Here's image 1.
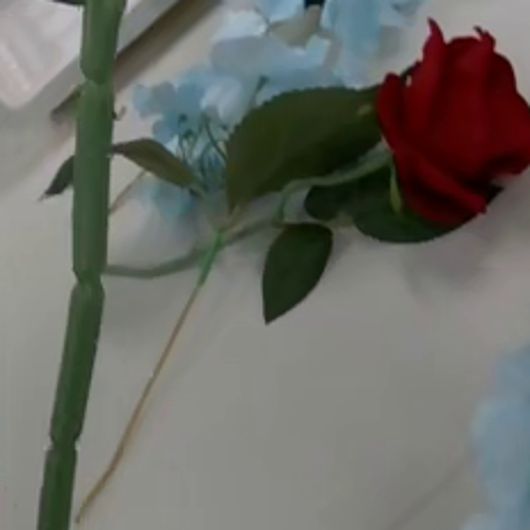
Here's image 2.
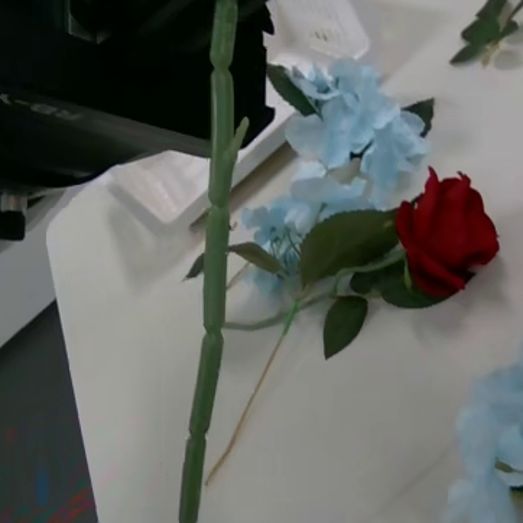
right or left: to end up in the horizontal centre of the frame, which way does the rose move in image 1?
left
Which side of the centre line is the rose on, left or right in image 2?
right
